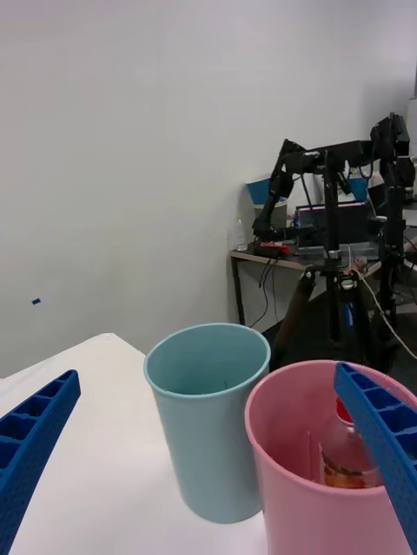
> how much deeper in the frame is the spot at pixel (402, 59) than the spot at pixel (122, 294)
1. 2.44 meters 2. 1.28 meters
2
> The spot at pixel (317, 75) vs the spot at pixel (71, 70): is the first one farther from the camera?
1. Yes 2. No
1
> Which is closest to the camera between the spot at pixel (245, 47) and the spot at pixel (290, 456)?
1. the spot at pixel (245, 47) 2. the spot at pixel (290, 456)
2
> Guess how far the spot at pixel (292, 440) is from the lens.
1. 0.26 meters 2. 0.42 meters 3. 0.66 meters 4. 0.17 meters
2
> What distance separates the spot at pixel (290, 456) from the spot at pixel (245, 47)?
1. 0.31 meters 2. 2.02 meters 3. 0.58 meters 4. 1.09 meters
2
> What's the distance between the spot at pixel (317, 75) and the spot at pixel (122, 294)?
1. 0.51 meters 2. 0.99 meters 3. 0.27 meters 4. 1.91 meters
4
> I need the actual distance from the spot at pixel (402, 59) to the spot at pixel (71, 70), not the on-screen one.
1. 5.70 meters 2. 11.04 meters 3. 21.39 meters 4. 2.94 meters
4
